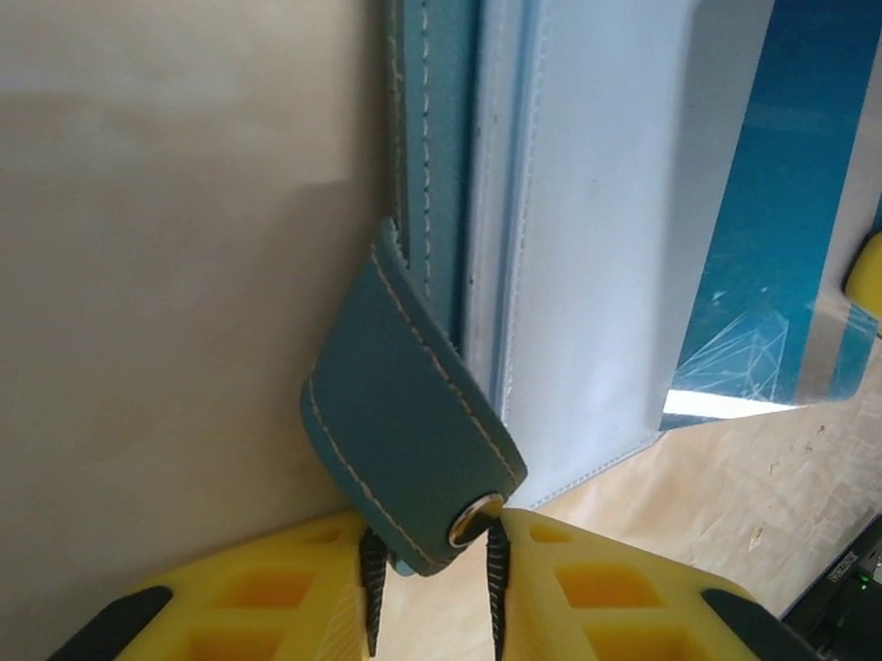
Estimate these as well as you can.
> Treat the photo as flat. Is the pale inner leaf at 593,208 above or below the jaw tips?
The pale inner leaf at 593,208 appears above the jaw tips in the photo.
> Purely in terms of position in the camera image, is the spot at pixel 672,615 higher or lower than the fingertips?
In the camera image, the spot at pixel 672,615 appears lower than the fingertips.
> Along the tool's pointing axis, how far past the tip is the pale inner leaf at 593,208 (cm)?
Something like 1.8 cm.
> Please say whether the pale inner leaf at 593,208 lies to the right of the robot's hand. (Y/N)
Y
